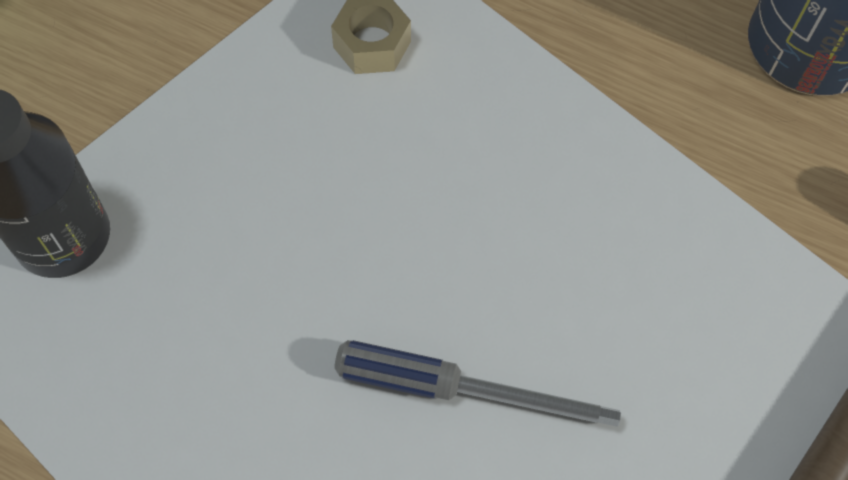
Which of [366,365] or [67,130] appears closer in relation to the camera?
[366,365]

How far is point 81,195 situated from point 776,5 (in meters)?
0.37

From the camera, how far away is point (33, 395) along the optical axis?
1.722 feet

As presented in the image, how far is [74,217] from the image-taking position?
516 millimetres

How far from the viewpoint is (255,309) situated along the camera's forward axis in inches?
21.51

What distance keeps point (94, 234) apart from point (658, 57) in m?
0.32

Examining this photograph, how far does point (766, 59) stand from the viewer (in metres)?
0.60

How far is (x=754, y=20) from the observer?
0.61 meters

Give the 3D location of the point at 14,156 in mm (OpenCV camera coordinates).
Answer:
(-178, -36, 470)

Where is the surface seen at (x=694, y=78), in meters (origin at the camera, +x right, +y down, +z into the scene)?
(0.153, -0.091, 0.612)

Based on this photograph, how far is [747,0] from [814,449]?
274mm

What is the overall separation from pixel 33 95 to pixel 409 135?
210 millimetres

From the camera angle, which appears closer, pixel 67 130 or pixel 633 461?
pixel 633 461

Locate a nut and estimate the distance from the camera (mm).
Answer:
[373,51], 591 mm

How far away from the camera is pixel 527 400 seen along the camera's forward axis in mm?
514

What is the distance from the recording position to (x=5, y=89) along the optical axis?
60.1 cm

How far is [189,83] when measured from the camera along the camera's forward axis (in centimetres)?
60.4

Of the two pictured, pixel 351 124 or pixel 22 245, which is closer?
pixel 22 245
